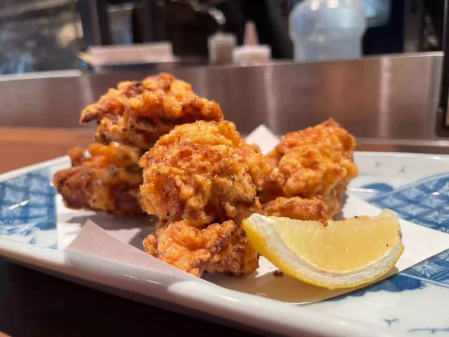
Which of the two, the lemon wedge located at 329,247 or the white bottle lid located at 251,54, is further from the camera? the white bottle lid
